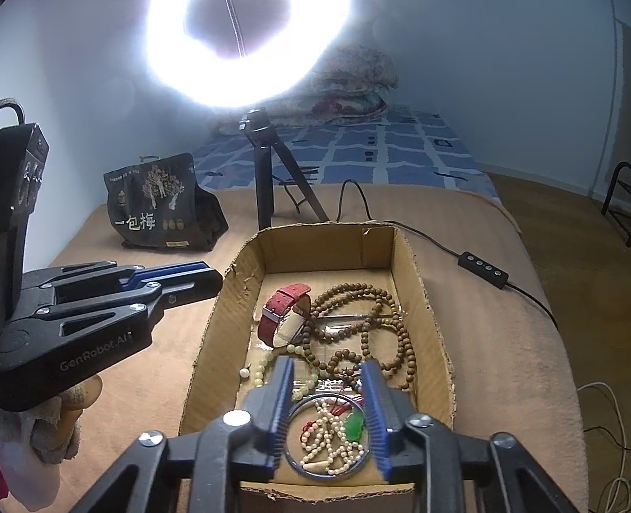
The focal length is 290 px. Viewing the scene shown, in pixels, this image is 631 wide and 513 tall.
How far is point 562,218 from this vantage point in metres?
1.035

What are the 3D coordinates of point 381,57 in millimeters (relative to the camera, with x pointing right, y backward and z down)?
(234, -873, -751)

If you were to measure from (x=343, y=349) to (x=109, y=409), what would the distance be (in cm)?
26.4

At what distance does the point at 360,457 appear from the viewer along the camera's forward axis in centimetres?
17.1

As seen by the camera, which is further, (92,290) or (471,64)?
(471,64)

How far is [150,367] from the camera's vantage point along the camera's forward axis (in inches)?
10.31

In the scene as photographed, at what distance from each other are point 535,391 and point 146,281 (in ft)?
1.071

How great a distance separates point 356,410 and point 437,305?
15.5 cm

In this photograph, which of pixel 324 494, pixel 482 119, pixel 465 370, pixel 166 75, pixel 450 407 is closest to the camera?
pixel 324 494

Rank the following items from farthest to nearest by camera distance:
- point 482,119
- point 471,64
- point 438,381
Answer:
1. point 482,119
2. point 471,64
3. point 438,381

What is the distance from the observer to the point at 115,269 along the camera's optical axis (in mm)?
148

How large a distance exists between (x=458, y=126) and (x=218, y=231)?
1.461 metres

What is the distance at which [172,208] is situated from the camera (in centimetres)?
40.3

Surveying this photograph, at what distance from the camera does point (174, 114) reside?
91.1 cm

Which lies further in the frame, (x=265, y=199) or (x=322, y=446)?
(x=265, y=199)

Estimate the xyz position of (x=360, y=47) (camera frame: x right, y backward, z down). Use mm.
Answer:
(158, -855, -781)

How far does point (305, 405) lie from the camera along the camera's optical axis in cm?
21.1

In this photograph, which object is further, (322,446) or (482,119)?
(482,119)

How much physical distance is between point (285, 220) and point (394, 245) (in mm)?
210

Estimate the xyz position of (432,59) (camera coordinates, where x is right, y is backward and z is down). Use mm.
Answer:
(580, -1138, -1034)

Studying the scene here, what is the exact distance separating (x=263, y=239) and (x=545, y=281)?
0.949 metres

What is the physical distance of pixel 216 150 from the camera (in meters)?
0.976

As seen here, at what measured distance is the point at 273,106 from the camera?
3.381 ft
